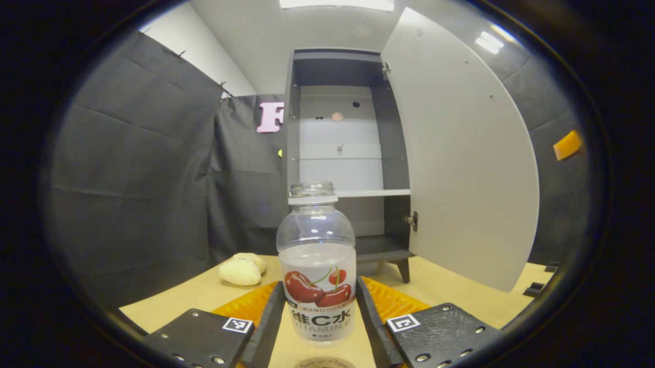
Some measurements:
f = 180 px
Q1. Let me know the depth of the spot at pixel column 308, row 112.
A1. 79.2 centimeters

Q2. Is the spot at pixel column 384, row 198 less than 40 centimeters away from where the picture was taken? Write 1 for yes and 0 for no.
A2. 0

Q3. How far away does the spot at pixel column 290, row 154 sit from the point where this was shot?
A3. 53.7 centimeters

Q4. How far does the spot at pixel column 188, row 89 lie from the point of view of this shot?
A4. 85.8 centimeters

